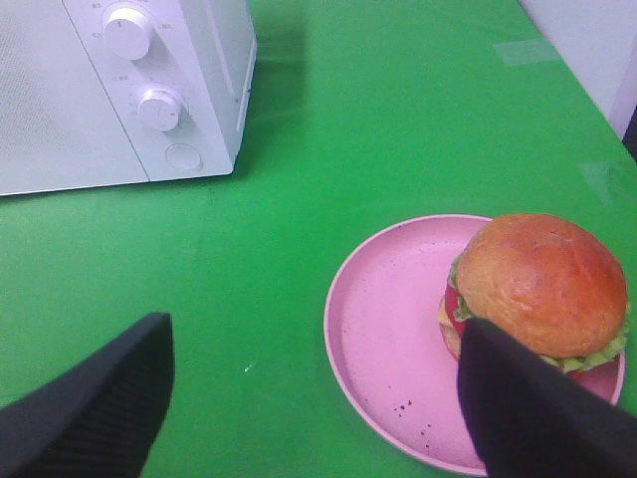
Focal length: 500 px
<question>how far the pink plate at column 383, row 330 from the surface at column 573, row 189
[centimeters] Roughly is fine. Answer in a sentence.</question>
<answer>I get 24 centimetres.</answer>
<question>The surface at column 573, row 189 and the burger at column 542, row 284: which is further from the camera? Answer in a sentence.</question>
<answer>My answer is the surface at column 573, row 189.</answer>
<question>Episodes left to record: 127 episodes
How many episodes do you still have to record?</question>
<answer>127 episodes</answer>
<question>What's farther from the viewpoint: the surface at column 16, row 198 or the surface at column 30, row 388? Answer in a sentence.</question>
<answer>The surface at column 16, row 198 sits farther back.</answer>
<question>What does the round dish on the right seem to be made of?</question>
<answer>Plastic, by the look of it</answer>
<question>Looking from the camera, how much further away is the surface at column 436, row 418 than the surface at column 584, row 260 in centimeters? Roughly is fine. Tell me briefly.</question>
<answer>Something like 6 centimetres.</answer>
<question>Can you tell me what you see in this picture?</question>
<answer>A burger sits on a pink plate on a green surface, with a white box-like object with round knobs at the upper left and two dark, blurry gripper fingers at the bottom.</answer>
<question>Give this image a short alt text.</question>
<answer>Burger on a pink plate, green surface</answer>
